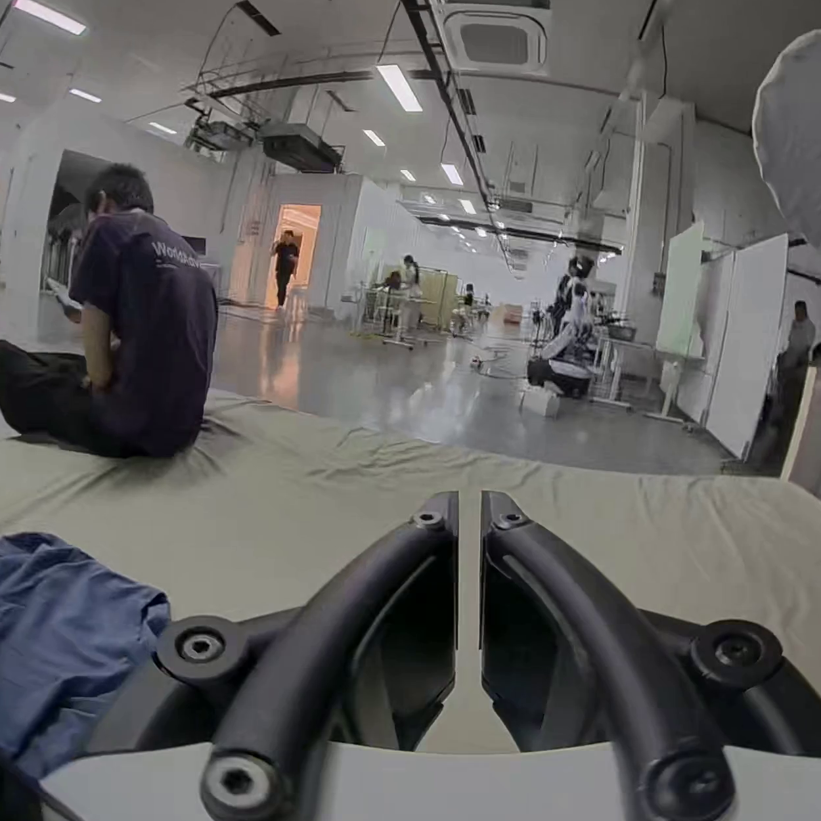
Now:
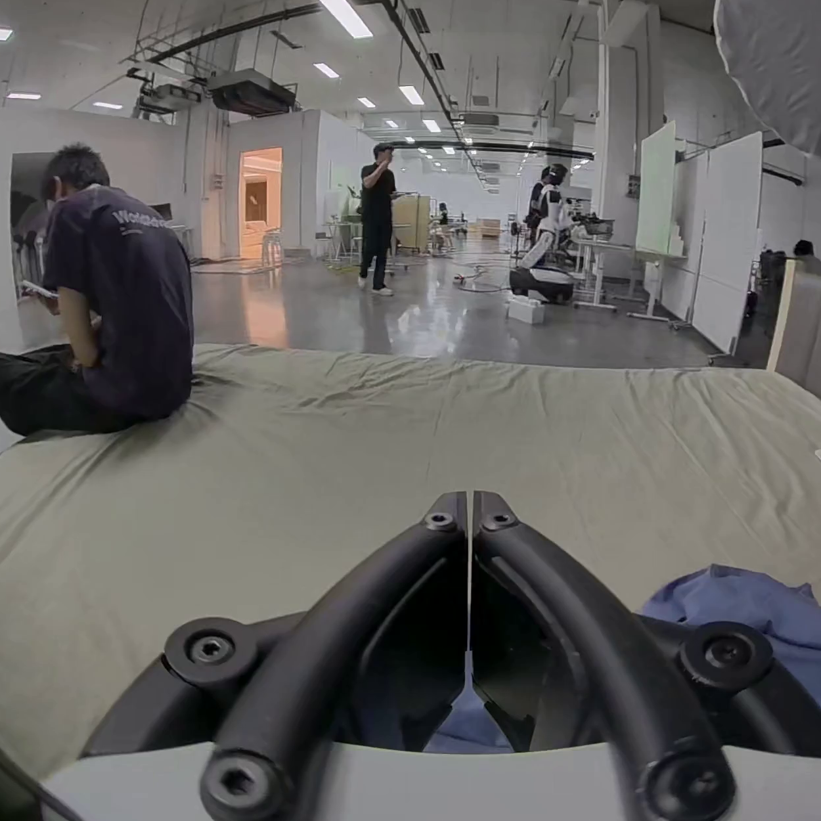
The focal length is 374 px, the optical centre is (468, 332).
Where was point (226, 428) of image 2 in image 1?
[229, 481]
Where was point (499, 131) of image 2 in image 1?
[531, 219]
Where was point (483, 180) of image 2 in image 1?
[511, 266]
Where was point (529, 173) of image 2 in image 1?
[556, 263]
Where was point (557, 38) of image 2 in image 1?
[596, 131]
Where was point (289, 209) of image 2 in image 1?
[320, 268]
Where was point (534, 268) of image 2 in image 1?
[553, 359]
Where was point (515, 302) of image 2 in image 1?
[530, 392]
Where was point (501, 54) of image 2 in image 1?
[541, 143]
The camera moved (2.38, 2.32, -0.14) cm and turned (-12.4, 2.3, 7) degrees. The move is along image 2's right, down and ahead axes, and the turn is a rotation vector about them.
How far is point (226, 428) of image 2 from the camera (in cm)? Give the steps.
Same point in image 1: (229, 481)
Lens distortion: too large to triangulate
Depth ≈ 61.0 cm
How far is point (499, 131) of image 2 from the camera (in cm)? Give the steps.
Same point in image 1: (531, 219)
Lens distortion: too large to triangulate
Depth ≈ 678.9 cm
